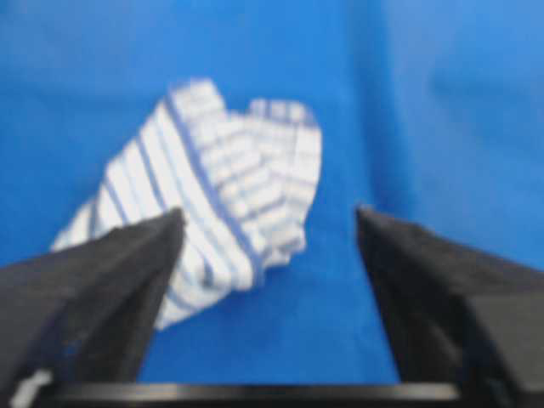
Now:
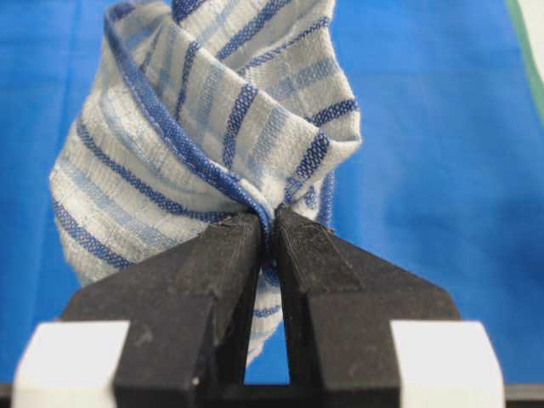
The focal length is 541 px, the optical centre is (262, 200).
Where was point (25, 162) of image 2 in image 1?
out of view
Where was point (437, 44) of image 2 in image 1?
out of view
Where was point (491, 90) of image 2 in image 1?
out of view
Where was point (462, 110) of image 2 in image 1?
out of view
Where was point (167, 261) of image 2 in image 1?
on the gripper
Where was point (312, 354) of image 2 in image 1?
on the gripper
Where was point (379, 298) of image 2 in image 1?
on the gripper
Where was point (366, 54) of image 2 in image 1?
out of view
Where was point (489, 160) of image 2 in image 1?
out of view
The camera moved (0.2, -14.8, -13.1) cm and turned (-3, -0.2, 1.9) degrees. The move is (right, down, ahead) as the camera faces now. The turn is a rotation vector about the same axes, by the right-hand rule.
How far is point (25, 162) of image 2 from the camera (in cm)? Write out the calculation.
Match in image 1: out of view, so can't triangulate
Depth ≈ 56.9 cm
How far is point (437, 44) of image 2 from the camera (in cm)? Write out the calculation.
Match in image 1: out of view, so can't triangulate
Depth ≈ 66.5 cm
